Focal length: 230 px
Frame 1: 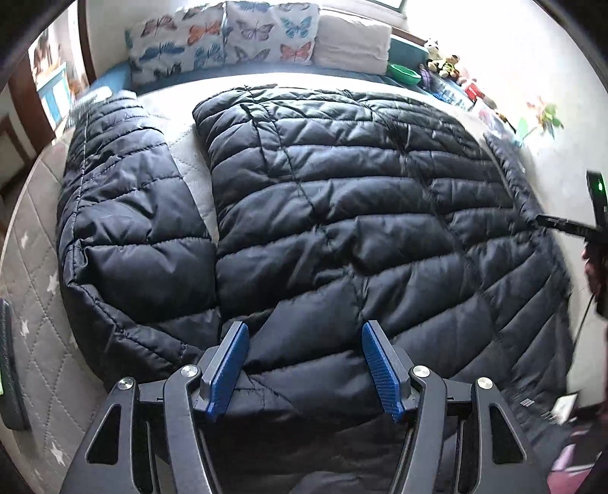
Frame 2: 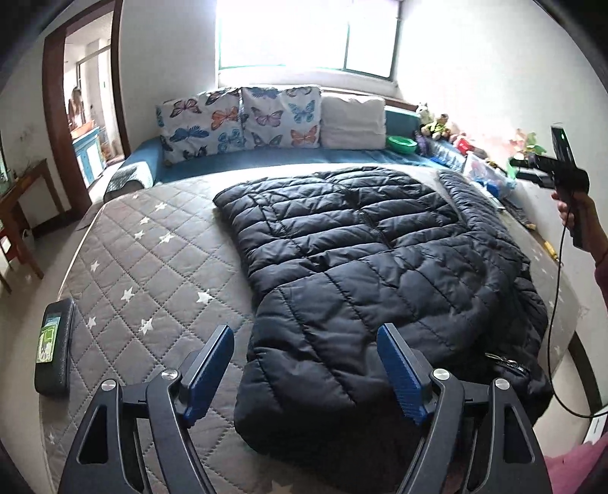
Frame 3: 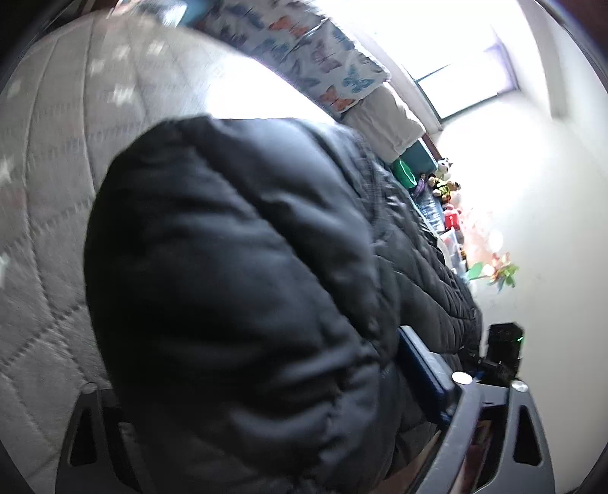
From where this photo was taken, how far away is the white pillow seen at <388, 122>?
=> 61.4 inches or so.
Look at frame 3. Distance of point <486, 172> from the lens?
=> That's 69.6 inches.
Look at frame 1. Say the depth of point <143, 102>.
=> Around 11.6 inches.
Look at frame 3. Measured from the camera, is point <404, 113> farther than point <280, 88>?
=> Yep
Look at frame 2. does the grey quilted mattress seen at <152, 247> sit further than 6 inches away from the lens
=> Yep
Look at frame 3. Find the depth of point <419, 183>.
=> Looks like 83.5 inches.
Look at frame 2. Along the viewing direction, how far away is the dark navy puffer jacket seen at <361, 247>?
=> Roughly 13.3 inches from the viewpoint.
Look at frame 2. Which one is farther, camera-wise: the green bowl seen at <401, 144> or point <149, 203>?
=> The green bowl seen at <401, 144> is the farther one.
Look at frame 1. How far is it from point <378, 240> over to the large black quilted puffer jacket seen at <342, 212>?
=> About 1.4 inches, straight-line.
